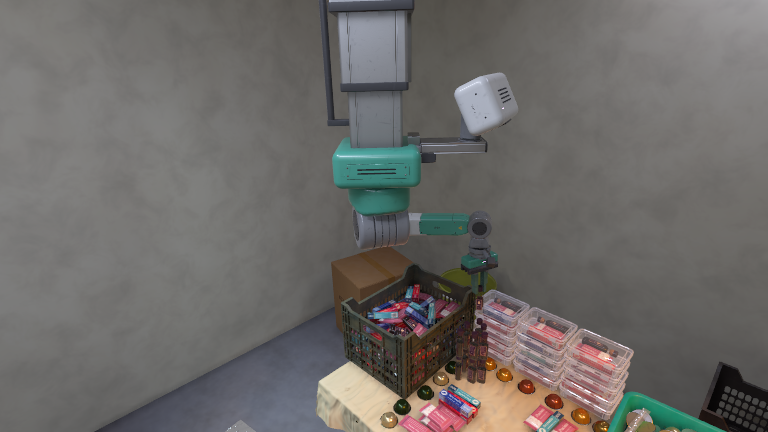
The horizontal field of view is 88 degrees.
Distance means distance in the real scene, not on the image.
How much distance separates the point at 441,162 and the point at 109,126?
1.865 m

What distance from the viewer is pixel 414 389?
4.406 feet

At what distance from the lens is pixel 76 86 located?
5.581ft

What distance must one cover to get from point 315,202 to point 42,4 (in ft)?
5.318

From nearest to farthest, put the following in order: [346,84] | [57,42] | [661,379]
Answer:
[346,84] < [57,42] < [661,379]

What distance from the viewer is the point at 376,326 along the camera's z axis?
130.6cm

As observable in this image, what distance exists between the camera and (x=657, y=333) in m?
2.015

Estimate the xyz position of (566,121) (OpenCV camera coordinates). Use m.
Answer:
(0.932, -0.483, 2.053)

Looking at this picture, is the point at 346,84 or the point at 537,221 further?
the point at 537,221

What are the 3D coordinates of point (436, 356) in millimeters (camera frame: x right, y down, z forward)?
(184, 493, 1409)

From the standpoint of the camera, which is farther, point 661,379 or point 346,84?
point 661,379

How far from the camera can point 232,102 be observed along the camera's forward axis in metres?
2.171

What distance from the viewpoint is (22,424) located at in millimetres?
1870

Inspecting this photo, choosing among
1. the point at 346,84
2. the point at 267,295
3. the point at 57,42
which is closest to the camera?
the point at 346,84

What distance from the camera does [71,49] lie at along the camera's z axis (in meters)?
1.661

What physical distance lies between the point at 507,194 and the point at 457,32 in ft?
3.285

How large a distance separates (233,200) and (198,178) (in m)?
0.236

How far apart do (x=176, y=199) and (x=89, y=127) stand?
495 mm

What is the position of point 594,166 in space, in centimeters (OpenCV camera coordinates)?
(105.5, -24.8, 201.4)

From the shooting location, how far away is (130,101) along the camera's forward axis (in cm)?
184.8

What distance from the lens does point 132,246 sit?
6.581 ft

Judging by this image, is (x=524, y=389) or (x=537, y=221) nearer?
(x=524, y=389)

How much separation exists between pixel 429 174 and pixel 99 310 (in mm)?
2063
